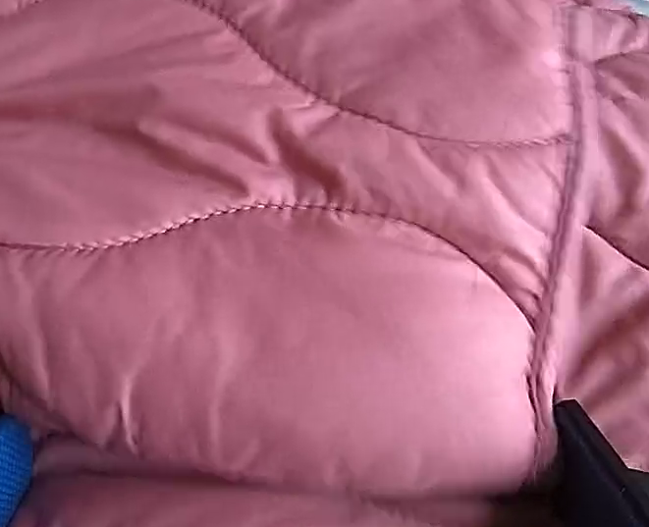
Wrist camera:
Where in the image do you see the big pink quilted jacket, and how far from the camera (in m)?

(243,206), 0.11 meters

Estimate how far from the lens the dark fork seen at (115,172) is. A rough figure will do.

I don't see the dark fork anywhere in the frame.

